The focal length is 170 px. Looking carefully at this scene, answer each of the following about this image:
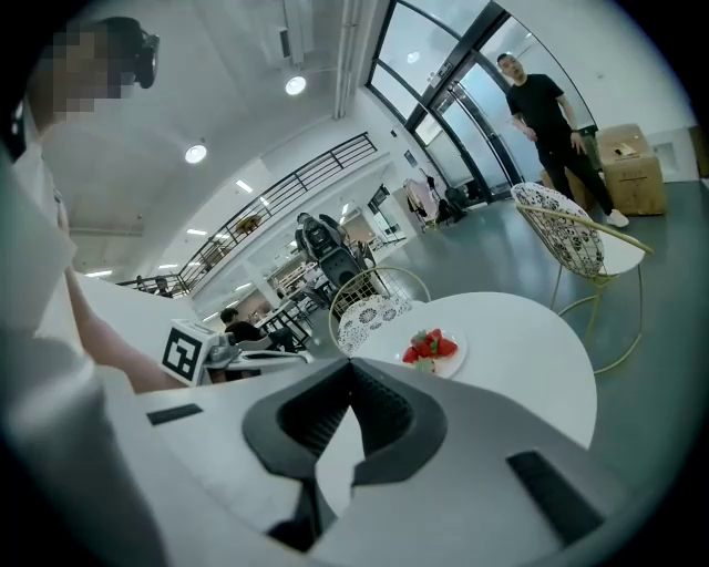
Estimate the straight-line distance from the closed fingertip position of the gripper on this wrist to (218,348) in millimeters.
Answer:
215

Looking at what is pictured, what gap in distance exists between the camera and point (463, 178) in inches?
119.74

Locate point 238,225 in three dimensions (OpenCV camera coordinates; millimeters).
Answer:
(-3395, -1613, 4238)

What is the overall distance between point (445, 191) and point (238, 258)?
5.703m

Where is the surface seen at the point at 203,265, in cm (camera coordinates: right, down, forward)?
(-471.9, -47.1, 419.7)

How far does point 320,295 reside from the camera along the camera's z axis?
222.7 centimetres

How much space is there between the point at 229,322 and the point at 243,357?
84.37 inches

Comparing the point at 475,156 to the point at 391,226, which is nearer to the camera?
the point at 475,156

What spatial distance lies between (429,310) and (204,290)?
607.9 cm

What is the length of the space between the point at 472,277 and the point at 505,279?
0.379m

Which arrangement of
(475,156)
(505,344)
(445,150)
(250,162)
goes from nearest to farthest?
(505,344)
(475,156)
(445,150)
(250,162)

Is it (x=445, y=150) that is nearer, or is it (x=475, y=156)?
(x=475, y=156)

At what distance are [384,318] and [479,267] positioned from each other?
1.507 metres

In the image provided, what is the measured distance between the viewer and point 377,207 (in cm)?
520.0

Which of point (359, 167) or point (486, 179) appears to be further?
point (359, 167)

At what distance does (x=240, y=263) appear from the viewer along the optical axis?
4.280 meters

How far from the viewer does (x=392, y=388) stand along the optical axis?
66 millimetres

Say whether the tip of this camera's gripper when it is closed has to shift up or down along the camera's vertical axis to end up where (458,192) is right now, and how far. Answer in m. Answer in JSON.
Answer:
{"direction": "up", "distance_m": 2.083}

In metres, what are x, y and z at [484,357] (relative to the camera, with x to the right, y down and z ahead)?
(0.196, 0.116, 0.203)

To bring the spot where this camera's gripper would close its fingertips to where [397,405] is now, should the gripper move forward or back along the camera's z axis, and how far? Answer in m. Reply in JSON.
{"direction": "back", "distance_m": 0.046}

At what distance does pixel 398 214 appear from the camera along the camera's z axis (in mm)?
4762

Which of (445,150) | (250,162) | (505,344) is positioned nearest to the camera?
(505,344)

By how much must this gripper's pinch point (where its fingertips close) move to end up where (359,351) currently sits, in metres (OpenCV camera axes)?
(0.020, 0.139, 0.325)

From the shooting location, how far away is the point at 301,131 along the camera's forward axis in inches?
153.75

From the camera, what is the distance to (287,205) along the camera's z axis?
420.3cm

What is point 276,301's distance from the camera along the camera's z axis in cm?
452.8

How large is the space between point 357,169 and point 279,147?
2.405 meters
